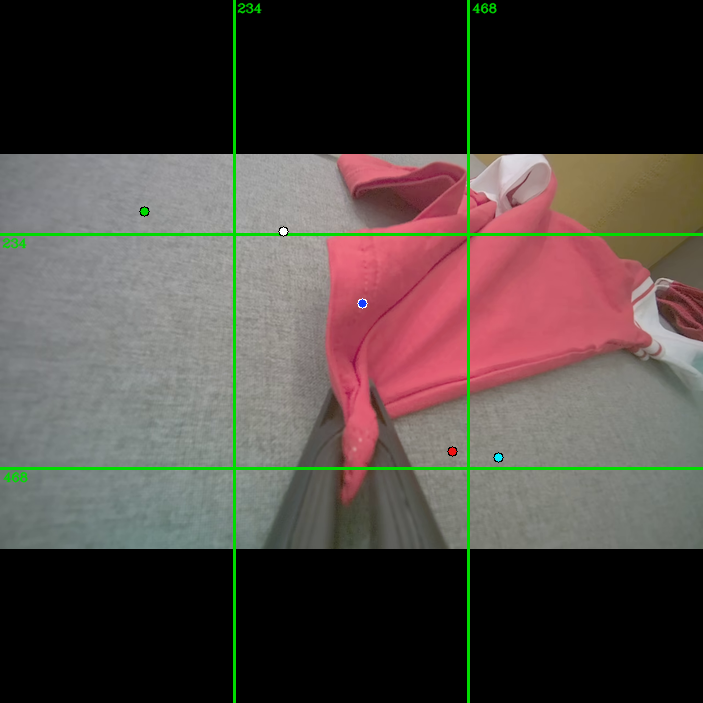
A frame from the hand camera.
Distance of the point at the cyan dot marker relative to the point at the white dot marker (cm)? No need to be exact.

Around 14 cm.

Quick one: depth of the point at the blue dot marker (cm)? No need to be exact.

Around 10 cm.

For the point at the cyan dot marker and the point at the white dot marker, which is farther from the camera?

The point at the white dot marker.

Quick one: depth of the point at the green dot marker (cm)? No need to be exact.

Around 11 cm.

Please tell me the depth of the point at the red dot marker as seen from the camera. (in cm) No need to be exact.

Around 10 cm.

